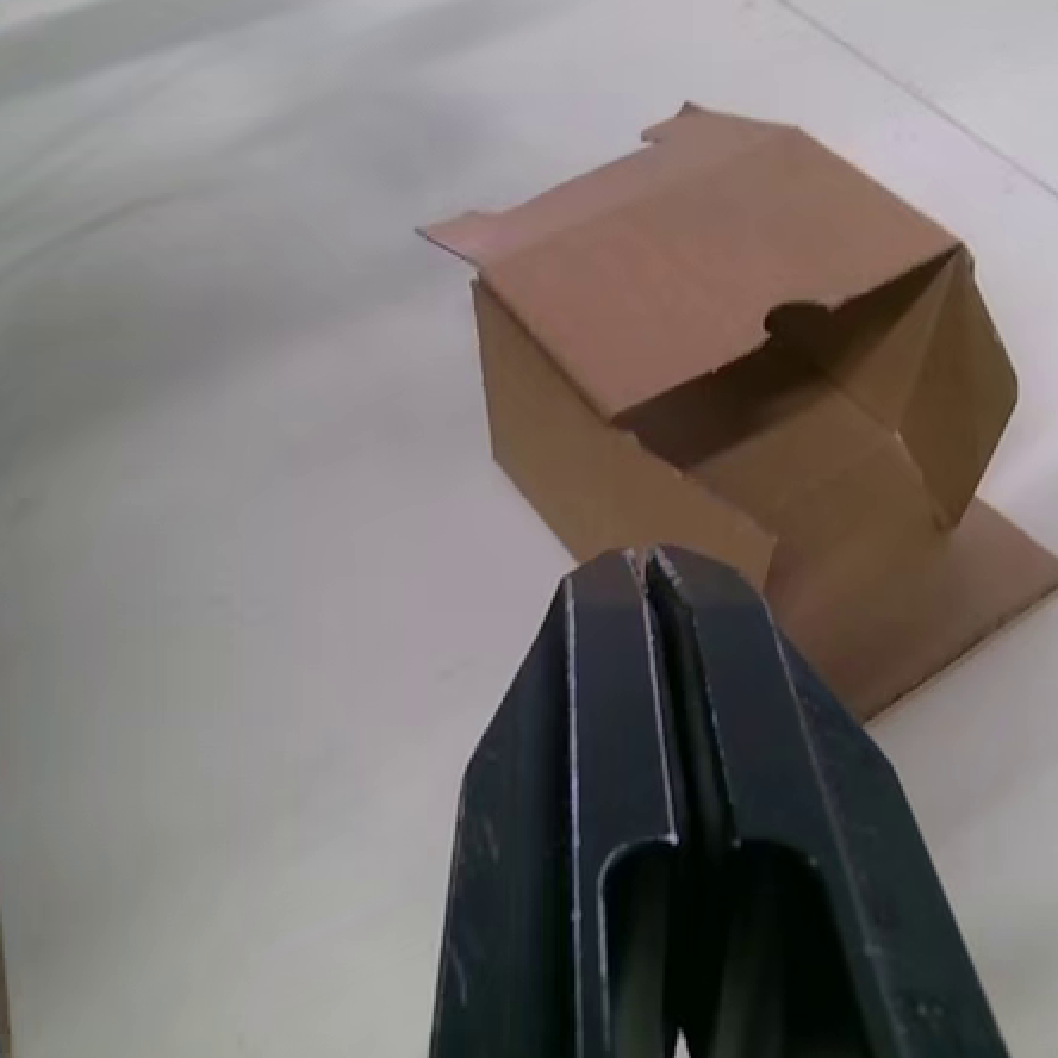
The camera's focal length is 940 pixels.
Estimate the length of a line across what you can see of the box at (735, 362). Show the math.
True size ~ 15.9 cm
Edges: (636, 154), (896, 700)
Apparent size = sqrt((896 - 636)**2 + (700 - 154)**2) = 605 px
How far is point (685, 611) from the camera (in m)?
0.077
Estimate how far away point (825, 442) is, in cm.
26.4
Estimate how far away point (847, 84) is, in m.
0.385
